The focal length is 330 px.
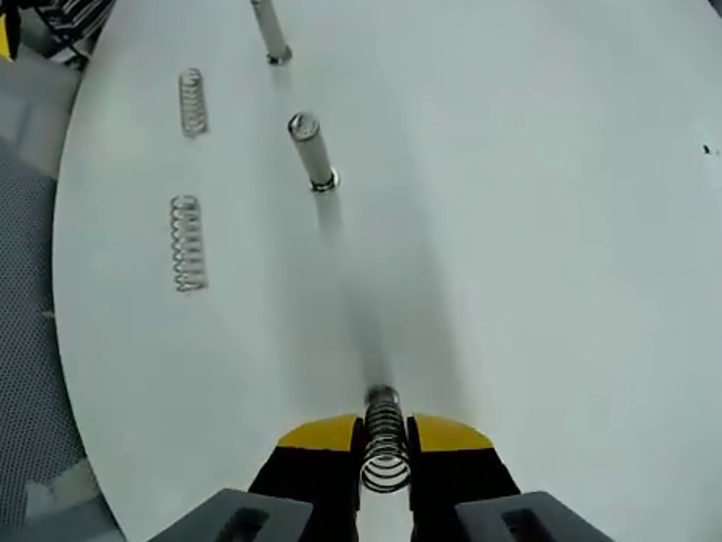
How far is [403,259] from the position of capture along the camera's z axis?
16.0cm

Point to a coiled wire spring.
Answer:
(386, 447)

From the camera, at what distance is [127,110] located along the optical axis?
0.182 meters

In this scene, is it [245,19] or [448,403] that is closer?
[448,403]

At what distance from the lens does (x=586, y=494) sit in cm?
13.8

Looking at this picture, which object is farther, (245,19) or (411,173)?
(245,19)

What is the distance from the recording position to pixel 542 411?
0.483 feet

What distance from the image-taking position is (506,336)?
15.4cm

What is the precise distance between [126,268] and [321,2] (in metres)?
0.230

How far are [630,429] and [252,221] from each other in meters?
0.264

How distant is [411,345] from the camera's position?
0.155 m

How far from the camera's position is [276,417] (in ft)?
0.497

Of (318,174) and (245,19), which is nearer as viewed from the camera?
(318,174)

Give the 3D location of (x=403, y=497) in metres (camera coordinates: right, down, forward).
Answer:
(0.021, 0.119, 0.143)

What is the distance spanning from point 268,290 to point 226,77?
0.146m

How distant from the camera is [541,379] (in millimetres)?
150

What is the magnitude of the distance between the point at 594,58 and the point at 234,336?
329 mm

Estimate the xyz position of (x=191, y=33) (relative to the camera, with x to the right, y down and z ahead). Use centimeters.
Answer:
(-13.8, -19.0, 19.0)
